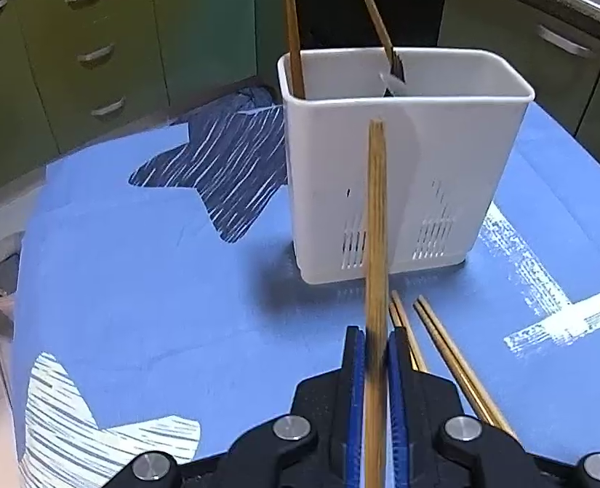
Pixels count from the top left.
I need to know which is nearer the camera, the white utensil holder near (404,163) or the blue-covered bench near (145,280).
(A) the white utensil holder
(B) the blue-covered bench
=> (A)
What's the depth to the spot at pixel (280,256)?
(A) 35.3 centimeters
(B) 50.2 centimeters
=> (A)
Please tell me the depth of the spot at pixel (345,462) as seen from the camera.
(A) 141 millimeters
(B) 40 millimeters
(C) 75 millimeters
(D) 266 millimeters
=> (C)
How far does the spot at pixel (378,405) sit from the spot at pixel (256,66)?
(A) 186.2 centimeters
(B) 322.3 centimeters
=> (A)
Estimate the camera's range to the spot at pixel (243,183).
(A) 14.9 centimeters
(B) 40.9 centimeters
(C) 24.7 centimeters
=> (B)
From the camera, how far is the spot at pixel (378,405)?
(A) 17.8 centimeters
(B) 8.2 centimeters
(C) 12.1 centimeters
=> (C)
